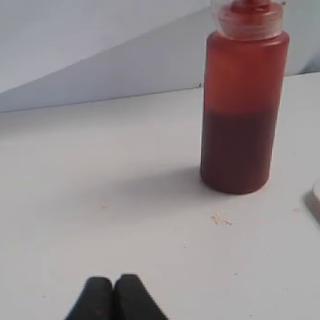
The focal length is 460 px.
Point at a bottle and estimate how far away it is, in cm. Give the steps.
Location: (241, 113)
Edges: (204, 91), (279, 100)
Span in pixels = sqrt((279 - 204)**2 + (100 - 91)**2) = 76 px
True span ~ 6.7 cm
Distance from the camera = focal length * true span / span in pixels = 460 * 6.7 / 76 = 40.6 cm
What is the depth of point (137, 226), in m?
0.429
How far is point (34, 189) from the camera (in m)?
0.492
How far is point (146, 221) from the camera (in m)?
0.433
